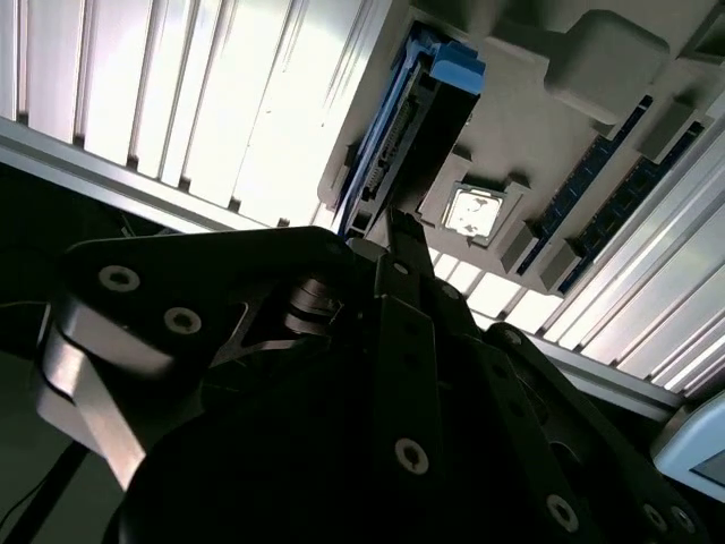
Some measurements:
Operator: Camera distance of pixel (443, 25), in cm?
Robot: ~25.2 centimeters.
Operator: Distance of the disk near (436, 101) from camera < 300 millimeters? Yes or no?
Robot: Yes.
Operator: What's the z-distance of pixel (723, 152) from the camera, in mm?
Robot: ~301 millimeters.
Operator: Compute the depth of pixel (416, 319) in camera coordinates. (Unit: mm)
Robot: ~98 millimeters.
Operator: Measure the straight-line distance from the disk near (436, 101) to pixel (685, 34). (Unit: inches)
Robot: ~8.5 inches.
